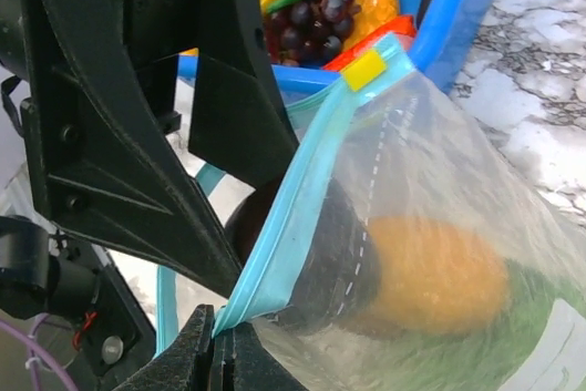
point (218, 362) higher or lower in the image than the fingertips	Lower.
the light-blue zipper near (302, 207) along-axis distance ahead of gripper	1.5 centimeters.
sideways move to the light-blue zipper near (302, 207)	Right 2.4 centimeters.
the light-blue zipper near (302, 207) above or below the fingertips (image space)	Above.
